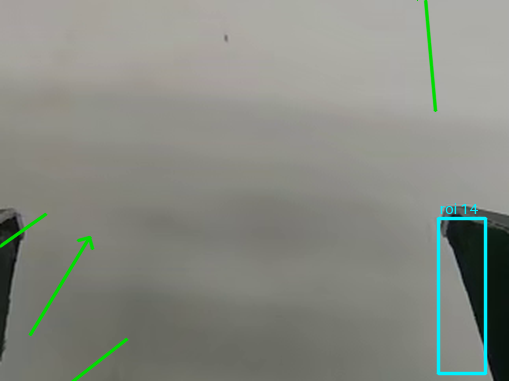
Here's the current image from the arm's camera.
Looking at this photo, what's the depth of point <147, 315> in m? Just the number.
0.133

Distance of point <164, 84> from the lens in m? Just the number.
0.174

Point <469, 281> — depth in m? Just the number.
0.098

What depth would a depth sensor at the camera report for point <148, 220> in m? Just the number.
0.147

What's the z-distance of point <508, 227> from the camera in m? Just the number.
0.087

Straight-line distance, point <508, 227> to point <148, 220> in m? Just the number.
0.084

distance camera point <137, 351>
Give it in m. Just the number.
0.128

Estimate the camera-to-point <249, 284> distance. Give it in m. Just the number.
0.140

